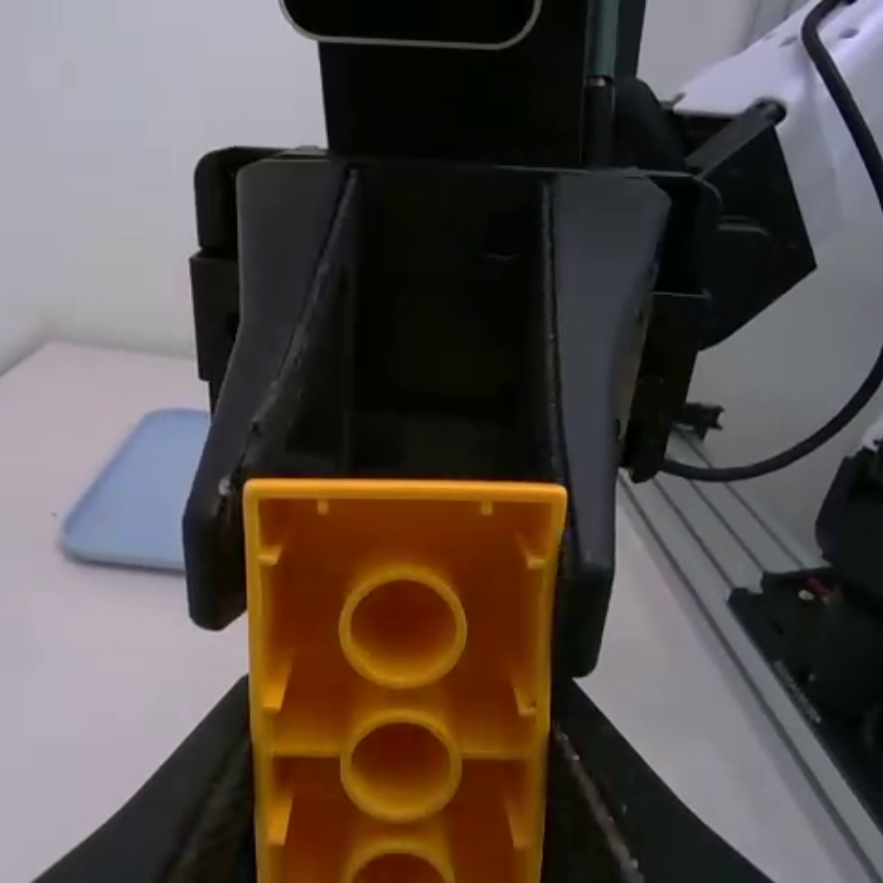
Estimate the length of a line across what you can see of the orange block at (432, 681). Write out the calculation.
True size: about 3.1 cm
Opposite edges: (251, 681), (549, 681)
Apparent size = 549 - 251 = 298 px
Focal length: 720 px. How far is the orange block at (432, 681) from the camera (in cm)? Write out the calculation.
Distance = focal length * true size / apparent size = 720 * 3.1 / 298 = 7.5 cm
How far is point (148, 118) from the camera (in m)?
0.797
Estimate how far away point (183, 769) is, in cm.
6.6
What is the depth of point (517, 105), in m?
0.136
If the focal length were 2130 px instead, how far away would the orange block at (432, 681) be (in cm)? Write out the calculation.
Distance = focal length * true size / apparent size = 2130 * 3.1 / 298 = 22.2 cm
